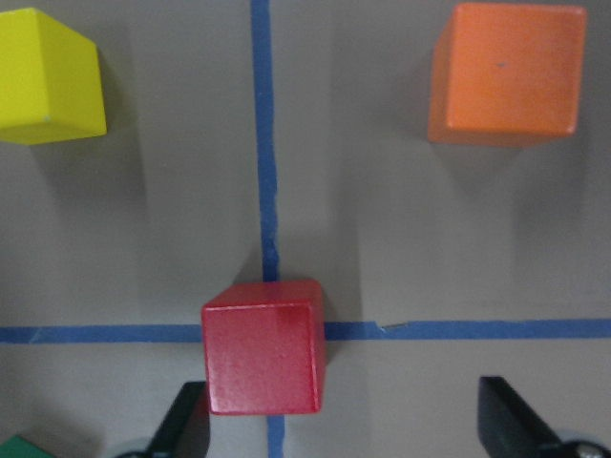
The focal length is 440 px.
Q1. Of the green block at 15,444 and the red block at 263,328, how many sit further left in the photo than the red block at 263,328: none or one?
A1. one

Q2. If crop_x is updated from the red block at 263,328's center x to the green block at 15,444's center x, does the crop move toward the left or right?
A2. left

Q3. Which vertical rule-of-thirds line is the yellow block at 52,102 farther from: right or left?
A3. right

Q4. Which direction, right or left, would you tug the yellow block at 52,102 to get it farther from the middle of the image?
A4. left

